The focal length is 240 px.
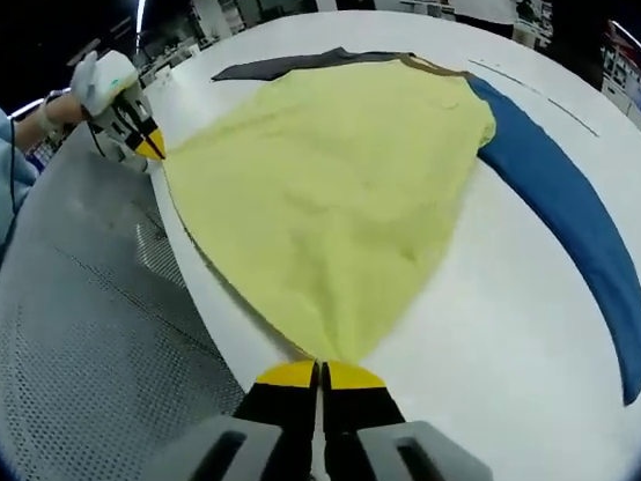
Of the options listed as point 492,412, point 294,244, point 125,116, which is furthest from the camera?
point 125,116

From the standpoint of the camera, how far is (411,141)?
194 mm

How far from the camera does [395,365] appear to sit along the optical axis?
11.4 cm

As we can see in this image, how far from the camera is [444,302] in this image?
0.412 feet

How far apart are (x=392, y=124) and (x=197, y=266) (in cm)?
21.8

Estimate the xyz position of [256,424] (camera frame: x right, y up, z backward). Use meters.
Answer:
(-0.019, -0.054, -0.055)

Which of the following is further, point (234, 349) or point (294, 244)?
point (294, 244)

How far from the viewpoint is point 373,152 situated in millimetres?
196

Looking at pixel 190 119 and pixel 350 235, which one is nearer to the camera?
pixel 350 235

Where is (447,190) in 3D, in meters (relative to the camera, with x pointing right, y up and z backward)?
(0.093, 0.037, -0.159)

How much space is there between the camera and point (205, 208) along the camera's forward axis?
0.676 ft

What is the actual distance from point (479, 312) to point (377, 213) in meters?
0.092

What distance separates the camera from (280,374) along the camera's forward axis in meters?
0.089

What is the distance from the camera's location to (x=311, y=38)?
502 mm

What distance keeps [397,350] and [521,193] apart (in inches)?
6.45

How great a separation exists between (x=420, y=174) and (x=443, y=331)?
0.116 m

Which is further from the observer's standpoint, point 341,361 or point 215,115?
point 215,115

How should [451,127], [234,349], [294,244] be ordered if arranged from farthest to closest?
1. [451,127]
2. [294,244]
3. [234,349]

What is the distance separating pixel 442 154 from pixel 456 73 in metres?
0.217

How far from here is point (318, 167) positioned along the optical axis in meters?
0.199

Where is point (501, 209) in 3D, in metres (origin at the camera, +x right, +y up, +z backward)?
(0.138, 0.024, -0.148)

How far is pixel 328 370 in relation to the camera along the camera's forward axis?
9.6 cm

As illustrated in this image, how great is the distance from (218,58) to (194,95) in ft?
1.359
